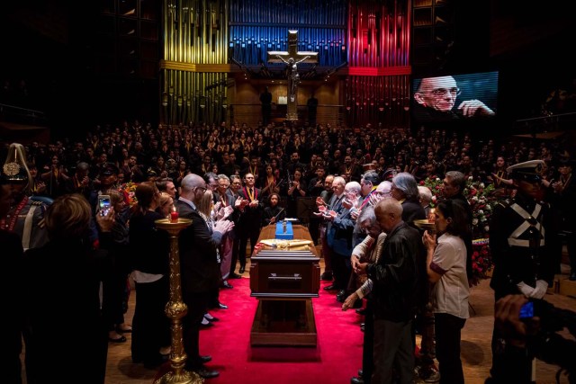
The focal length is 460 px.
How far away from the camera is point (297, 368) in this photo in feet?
12.9

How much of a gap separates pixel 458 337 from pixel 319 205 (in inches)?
126

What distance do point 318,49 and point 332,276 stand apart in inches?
532

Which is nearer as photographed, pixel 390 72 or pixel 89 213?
pixel 89 213

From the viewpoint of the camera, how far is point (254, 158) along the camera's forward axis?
10.3m

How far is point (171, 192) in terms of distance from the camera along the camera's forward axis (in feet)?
15.3

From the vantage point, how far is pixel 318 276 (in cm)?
418

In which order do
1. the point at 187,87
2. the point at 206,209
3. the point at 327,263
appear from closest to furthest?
the point at 206,209 < the point at 327,263 < the point at 187,87

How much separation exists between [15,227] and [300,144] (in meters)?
9.61

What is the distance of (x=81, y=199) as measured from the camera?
2.50 m

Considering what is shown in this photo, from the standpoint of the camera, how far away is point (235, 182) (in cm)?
692

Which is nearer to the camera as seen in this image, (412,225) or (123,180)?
(412,225)

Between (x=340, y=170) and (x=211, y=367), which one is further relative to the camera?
(x=340, y=170)

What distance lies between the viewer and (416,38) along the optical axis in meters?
17.8

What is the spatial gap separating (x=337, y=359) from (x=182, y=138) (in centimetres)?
989

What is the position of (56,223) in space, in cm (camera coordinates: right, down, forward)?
(-119, 16, 236)

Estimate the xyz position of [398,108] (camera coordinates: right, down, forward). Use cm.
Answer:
(436, -331, 1816)

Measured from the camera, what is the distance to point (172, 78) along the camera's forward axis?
1761 cm

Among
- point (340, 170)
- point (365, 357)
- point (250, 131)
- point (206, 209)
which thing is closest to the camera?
point (365, 357)

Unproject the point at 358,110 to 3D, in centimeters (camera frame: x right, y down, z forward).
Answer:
(284, -330, 1847)

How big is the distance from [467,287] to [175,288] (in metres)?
2.13

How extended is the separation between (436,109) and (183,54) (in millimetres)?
9855

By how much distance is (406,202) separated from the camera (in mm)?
3936
